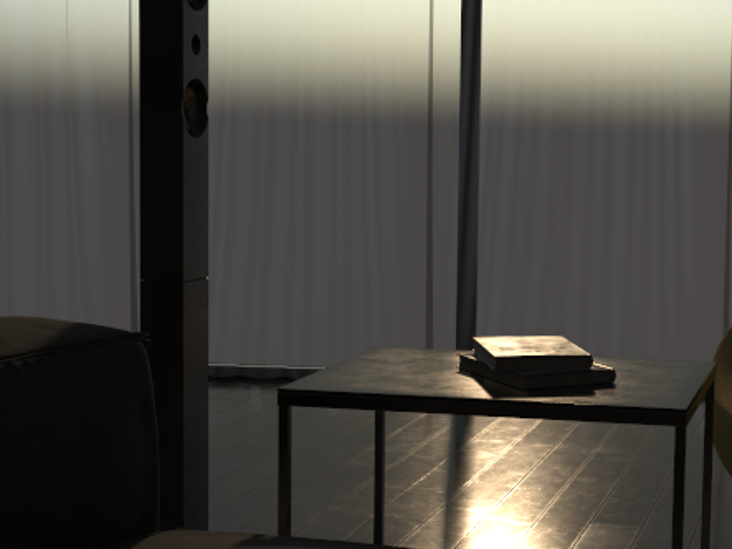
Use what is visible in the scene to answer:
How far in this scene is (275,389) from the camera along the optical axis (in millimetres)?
5432

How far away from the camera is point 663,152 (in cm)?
522

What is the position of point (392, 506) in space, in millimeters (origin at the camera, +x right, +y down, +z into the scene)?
(66, 583, 3729)

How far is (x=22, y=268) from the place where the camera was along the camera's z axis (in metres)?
5.77

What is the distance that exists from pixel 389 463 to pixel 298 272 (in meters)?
1.48

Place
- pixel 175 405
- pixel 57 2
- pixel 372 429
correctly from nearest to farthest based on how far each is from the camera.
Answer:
1. pixel 175 405
2. pixel 372 429
3. pixel 57 2

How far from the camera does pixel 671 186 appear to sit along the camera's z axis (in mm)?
5174

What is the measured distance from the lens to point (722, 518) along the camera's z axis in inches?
139

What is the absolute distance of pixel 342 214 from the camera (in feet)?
18.0

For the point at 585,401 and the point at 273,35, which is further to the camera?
the point at 273,35

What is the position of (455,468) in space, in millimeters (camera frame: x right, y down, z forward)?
(246, 546, 4133)

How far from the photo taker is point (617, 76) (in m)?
5.17

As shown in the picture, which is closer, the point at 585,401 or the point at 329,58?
the point at 585,401

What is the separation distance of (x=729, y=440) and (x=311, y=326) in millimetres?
2519

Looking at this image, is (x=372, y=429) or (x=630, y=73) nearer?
(x=372, y=429)

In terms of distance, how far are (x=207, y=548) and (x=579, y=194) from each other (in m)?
3.61

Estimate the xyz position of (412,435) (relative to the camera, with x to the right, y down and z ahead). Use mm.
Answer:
(142, 500, 4592)

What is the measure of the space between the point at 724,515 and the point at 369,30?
249 centimetres

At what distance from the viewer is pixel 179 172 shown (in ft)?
7.97

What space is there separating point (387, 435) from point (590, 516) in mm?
1125

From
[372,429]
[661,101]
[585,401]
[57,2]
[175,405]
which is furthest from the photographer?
[57,2]

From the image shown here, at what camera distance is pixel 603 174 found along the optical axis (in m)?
5.22

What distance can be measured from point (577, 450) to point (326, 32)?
195cm
